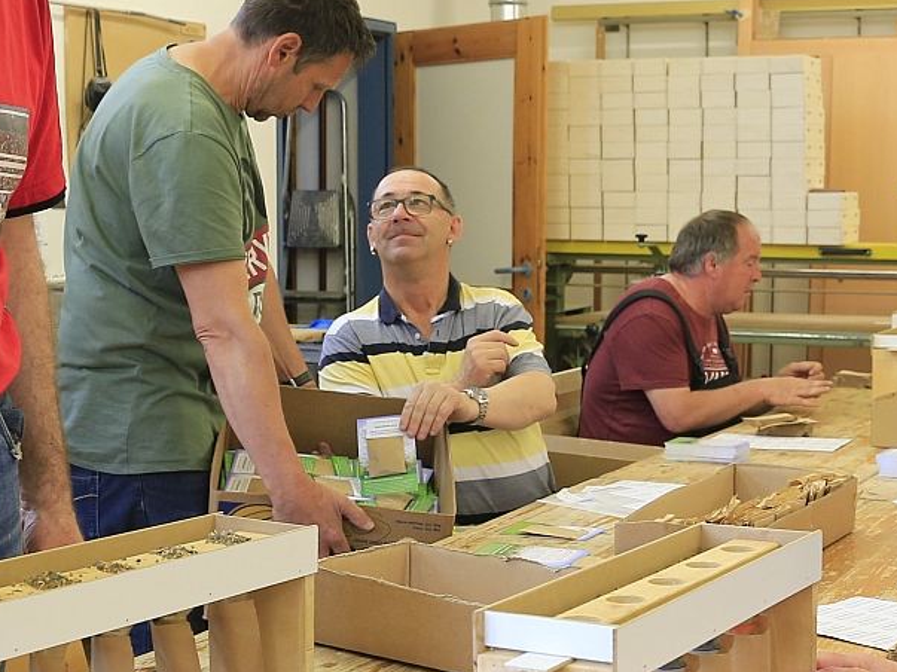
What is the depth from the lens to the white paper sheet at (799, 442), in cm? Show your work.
Opposite edges: (746, 440), (849, 443)
Physical size parallel to the image plane: about 23.0 cm
Size in pixels = sqrt((849 - 746)^2 + (443 - 440)^2) = 103 px
Focal length: about 1520 px
Depth = focal length * physical size / size in pixels = 1520 * 23.0 / 103 = 339.4 cm
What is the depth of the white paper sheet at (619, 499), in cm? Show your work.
Opposite edges: (539, 500), (682, 487)
Physical size parallel to the image plane: about 24.7 cm
Size in pixels = sqrt((682 - 539)^2 + (500 - 487)^2) = 144 px
Depth = focal length * physical size / size in pixels = 1520 * 24.7 / 144 = 260.7 cm
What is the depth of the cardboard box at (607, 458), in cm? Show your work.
Opposite edges: (545, 441), (661, 452)
Physical size parallel to the image plane: about 26.1 cm
Size in pixels = sqrt((661 - 545)^2 + (452 - 441)^2) = 117 px
Depth = focal length * physical size / size in pixels = 1520 * 26.1 / 117 = 339.1 cm
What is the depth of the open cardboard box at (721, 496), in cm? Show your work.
Opposite edges: (614, 528), (854, 520)
Physical size parallel to the image plane: about 37.3 cm
Size in pixels = sqrt((854 - 614)^2 + (528 - 520)^2) = 240 px
Depth = focal length * physical size / size in pixels = 1520 * 37.3 / 240 = 236.2 cm
